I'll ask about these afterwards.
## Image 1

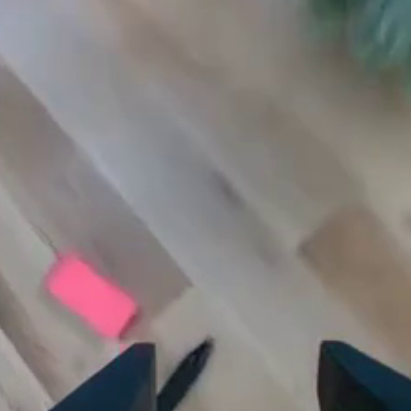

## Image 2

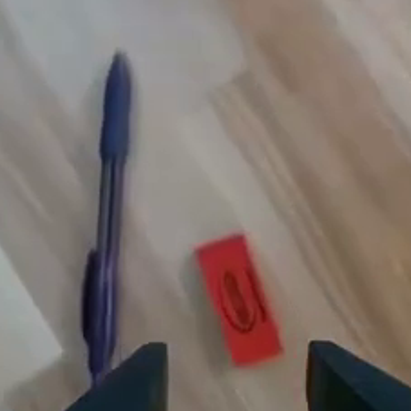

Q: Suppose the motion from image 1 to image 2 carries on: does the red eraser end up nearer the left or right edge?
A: right
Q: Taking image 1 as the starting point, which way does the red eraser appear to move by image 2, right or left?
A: right
